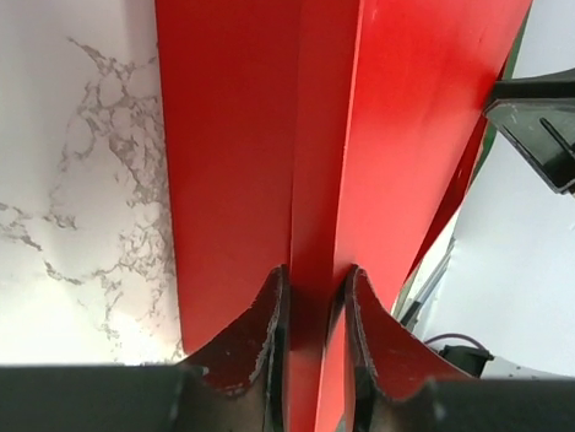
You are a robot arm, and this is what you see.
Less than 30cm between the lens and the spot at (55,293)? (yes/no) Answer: Yes.
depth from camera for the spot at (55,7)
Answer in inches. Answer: 4.8in.
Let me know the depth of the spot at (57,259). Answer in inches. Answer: 5.9in.
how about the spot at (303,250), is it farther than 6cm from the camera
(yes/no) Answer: Yes.
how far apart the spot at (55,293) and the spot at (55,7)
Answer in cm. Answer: 8.4cm.
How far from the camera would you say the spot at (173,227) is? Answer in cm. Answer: 19.0cm.
